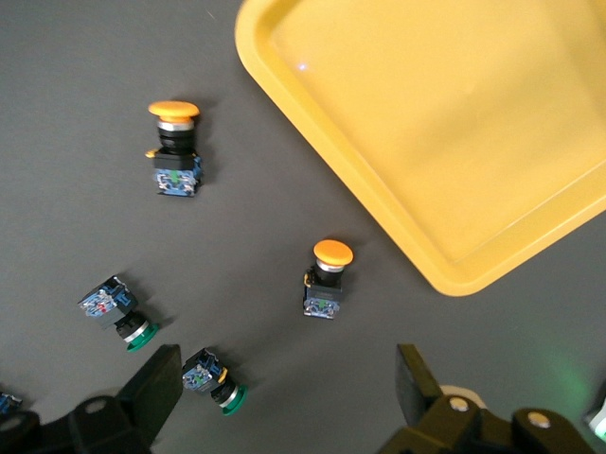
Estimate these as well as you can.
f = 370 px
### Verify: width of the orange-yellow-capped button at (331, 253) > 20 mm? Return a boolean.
true

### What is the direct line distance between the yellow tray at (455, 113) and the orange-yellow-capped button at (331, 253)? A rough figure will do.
About 170 mm, straight-line.

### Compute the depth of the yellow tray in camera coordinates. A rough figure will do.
325 mm.

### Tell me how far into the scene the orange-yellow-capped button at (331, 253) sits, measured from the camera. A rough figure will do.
It's 356 mm away.

